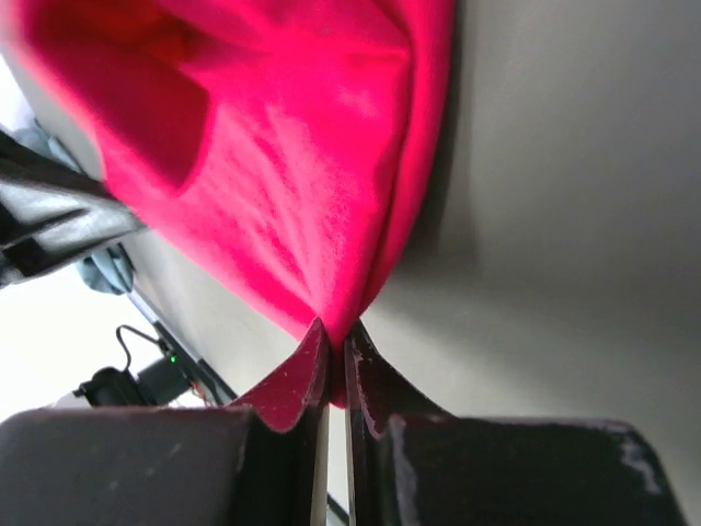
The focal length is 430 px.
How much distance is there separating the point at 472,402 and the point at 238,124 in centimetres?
12.9

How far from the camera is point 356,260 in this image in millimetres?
121

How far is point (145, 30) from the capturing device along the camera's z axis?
153 mm

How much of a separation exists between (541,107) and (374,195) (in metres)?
0.046

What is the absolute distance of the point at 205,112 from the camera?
0.168m

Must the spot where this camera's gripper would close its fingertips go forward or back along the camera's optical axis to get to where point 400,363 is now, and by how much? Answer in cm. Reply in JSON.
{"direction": "forward", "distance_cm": 2.3}

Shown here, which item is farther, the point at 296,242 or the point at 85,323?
the point at 85,323

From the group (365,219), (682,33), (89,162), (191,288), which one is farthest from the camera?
(89,162)

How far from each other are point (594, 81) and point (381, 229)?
6.1 centimetres

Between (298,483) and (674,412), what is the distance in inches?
3.42

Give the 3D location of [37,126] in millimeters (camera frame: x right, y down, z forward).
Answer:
(-455, -204, 617)

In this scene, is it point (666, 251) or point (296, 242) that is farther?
point (296, 242)

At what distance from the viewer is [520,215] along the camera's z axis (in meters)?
0.097

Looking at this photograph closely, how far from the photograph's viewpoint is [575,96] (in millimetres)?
77

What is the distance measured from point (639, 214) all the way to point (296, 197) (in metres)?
0.096

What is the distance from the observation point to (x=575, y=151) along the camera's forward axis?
8.1 centimetres

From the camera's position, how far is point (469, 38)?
86 mm

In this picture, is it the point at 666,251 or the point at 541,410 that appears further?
the point at 541,410

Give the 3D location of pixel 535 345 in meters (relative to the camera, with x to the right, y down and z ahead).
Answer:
(0.049, 0.021, 0.114)

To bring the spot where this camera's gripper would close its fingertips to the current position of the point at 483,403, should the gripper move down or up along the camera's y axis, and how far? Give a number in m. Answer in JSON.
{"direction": "down", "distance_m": 0.026}

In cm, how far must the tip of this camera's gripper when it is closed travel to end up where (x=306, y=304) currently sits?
1.4

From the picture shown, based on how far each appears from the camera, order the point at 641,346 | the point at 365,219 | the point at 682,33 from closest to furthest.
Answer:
the point at 682,33
the point at 641,346
the point at 365,219

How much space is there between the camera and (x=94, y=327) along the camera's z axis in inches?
33.64

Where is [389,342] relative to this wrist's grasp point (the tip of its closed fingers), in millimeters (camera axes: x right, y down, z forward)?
(19, 10, 22)

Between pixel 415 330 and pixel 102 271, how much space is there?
0.555 meters

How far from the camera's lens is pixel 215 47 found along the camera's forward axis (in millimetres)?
146

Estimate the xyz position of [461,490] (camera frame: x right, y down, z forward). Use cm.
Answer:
(0.8, 1.6, 3.1)
